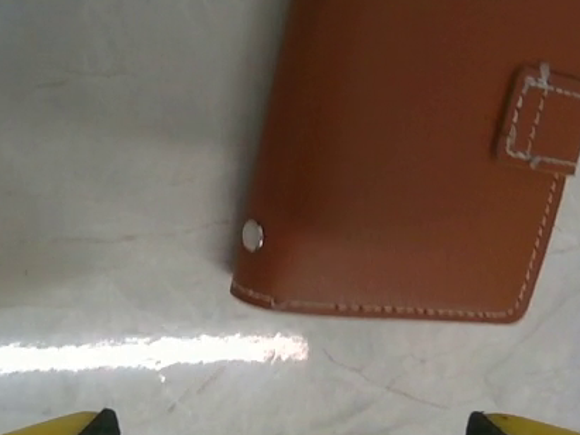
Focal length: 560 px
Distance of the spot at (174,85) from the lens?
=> 4.6 in
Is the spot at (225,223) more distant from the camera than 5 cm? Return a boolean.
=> true
